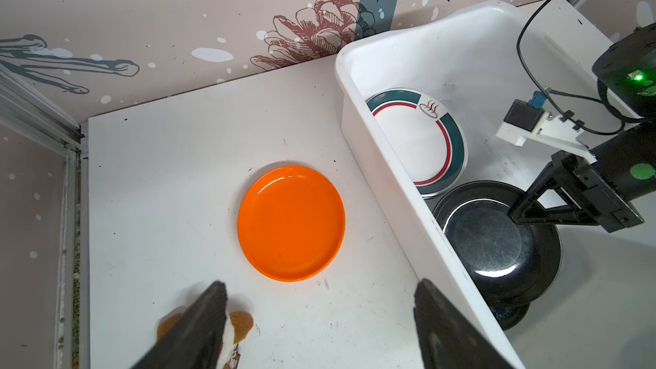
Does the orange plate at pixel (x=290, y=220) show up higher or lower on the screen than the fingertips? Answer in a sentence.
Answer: In the picture, the orange plate at pixel (x=290, y=220) appears higher than the fingertips.
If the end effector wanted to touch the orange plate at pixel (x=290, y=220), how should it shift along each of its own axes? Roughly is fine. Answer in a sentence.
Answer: It's 4 cm left, 16 cm down and 22 cm forward in the gripper's frame.
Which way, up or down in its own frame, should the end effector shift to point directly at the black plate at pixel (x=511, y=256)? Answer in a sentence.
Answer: In gripper coordinates, pointing straight at the black plate at pixel (x=511, y=256) requires the gripper to move down.
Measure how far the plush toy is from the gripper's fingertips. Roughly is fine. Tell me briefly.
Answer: About 26 cm from the plush toy.
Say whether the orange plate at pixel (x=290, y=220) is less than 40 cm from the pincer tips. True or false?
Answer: true
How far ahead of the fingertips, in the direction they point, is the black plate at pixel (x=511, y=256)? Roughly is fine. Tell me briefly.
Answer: Close to 18 cm.
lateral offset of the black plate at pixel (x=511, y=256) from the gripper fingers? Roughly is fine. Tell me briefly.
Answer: Estimate: 26 cm right.
